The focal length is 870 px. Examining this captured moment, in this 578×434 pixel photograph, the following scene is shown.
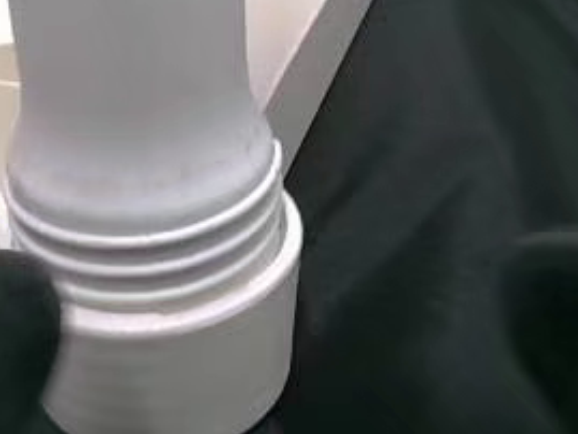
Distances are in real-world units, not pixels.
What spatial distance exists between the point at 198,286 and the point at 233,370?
0.056 feet

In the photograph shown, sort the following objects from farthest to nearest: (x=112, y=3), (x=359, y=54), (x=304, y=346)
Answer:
(x=359, y=54) > (x=304, y=346) > (x=112, y=3)

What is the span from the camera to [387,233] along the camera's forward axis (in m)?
0.192

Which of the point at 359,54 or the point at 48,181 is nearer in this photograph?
the point at 48,181

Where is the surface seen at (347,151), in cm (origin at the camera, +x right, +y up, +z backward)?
(1.4, 1.7, -22.2)

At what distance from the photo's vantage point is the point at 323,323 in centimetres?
16.6

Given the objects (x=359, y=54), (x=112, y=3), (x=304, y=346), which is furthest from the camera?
(x=359, y=54)

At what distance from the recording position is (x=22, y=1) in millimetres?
108

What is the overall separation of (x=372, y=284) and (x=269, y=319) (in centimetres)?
4.6

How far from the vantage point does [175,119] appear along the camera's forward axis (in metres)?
0.115

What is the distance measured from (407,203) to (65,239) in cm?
10.2

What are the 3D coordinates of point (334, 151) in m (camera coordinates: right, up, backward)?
(0.011, 0.017, -0.222)

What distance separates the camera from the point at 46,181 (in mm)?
118

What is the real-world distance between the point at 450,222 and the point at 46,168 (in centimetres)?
10.3

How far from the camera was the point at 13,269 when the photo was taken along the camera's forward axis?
9.2 cm

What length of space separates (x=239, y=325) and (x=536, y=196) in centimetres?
9.9

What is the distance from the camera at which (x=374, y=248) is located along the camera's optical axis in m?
0.187

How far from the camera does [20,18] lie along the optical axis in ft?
0.361

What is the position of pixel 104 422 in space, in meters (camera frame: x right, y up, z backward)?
(-0.029, -0.032, -0.133)

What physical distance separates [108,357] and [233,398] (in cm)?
2.2

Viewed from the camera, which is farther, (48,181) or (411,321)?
(411,321)

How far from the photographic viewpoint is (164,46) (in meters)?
0.109
